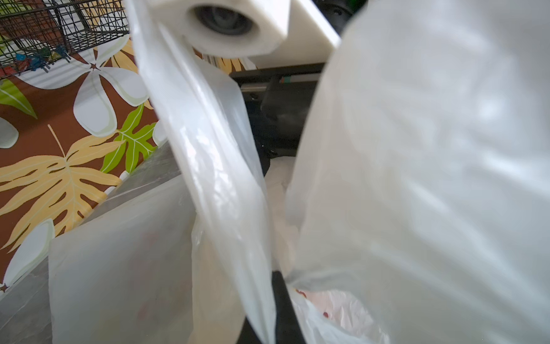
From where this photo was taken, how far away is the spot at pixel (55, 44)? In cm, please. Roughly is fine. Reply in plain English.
The distance between the lens and the spot at pixel (55, 44) is 36 centimetres.

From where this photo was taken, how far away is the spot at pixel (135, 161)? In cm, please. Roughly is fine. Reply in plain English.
The distance between the lens and the spot at pixel (135, 161) is 56 centimetres.

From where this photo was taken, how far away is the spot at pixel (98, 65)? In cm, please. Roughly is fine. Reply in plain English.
The distance between the lens and the spot at pixel (98, 65) is 44 centimetres.

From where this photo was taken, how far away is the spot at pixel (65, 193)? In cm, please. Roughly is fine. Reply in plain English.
The distance between the lens and the spot at pixel (65, 193) is 42 centimetres.

